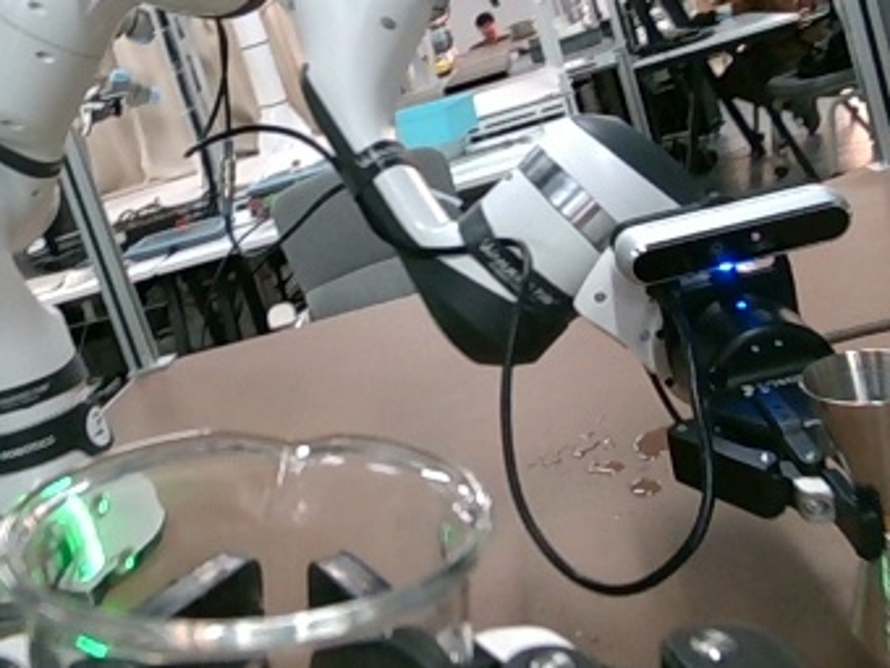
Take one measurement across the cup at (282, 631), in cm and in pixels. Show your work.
Actual size ~ 4.7 cm
Opposite edges: (30, 631), (469, 631)
Size in pixels = 469 - 30 = 439 px
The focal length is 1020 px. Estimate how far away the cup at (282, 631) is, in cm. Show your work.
Distance = focal length * actual size / size in pixels = 1020 * 4.7 / 439 = 10.9 cm
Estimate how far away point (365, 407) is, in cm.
114.0
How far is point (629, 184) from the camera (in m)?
0.59
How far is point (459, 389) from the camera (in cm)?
110.7
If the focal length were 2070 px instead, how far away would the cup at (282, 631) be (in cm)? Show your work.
Distance = focal length * actual size / size in pixels = 2070 * 4.7 / 439 = 22.2 cm
